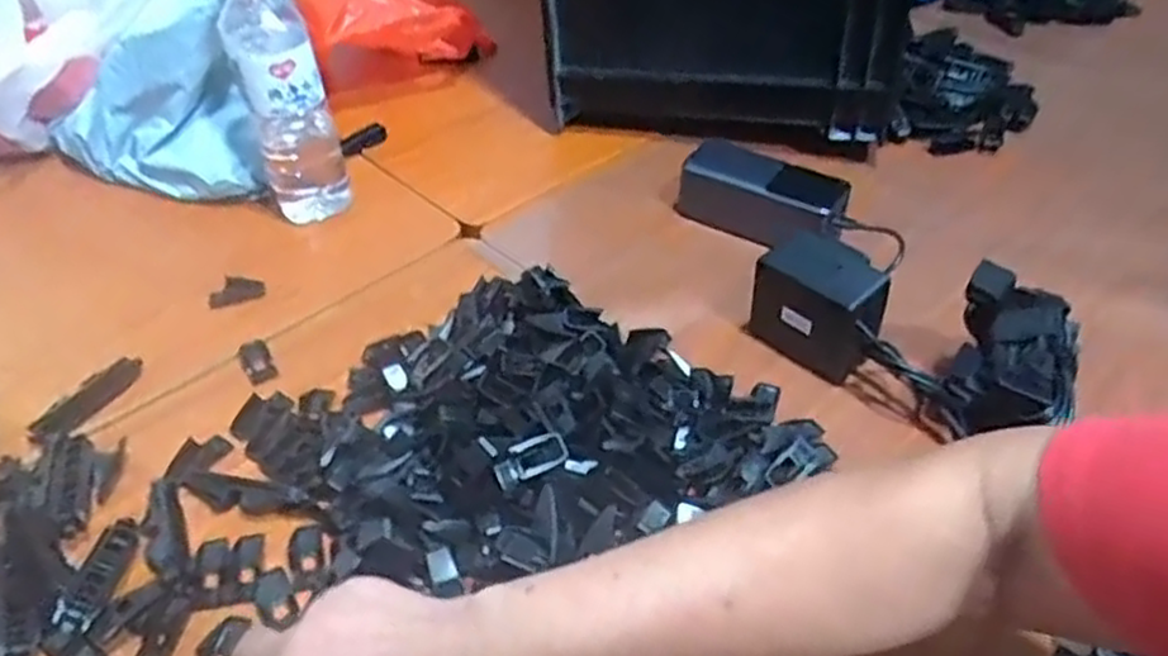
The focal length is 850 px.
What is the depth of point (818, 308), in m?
0.549
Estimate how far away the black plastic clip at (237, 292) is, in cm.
64.7
